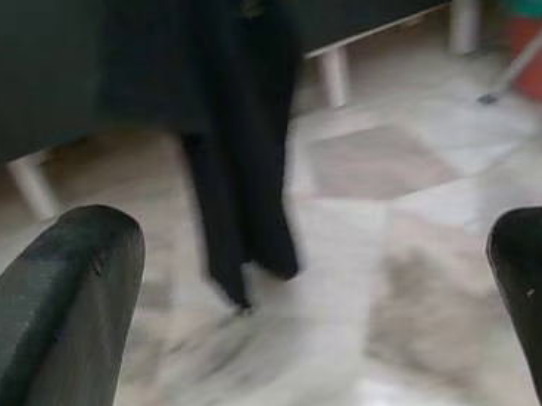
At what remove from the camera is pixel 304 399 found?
2.788 feet

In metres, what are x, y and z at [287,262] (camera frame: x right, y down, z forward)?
(0.026, 0.085, 0.861)

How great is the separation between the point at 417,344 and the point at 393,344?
0.113 feet

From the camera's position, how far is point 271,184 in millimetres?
770

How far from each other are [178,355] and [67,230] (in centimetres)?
88.7

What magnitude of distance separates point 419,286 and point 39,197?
0.751 m

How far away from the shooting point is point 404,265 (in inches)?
39.10

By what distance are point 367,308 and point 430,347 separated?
11.6cm

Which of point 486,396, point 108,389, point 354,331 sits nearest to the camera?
point 108,389

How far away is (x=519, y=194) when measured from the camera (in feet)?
3.502

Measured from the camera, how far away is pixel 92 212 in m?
0.094

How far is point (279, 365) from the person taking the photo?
893mm

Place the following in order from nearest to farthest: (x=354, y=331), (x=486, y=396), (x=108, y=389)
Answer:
(x=108, y=389) < (x=486, y=396) < (x=354, y=331)

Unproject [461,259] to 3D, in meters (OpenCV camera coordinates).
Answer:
(0.316, 0.093, 0.982)

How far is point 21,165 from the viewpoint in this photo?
1138 millimetres

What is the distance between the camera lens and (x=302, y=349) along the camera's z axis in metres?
0.906

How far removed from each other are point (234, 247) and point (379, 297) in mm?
312

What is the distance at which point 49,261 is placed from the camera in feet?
0.242

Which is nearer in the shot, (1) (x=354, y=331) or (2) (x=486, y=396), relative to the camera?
(2) (x=486, y=396)

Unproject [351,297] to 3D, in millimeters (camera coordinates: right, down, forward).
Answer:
(130, 152, 962)

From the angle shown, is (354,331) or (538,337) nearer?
(538,337)

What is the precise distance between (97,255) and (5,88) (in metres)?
1.021

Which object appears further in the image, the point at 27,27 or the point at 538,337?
the point at 27,27
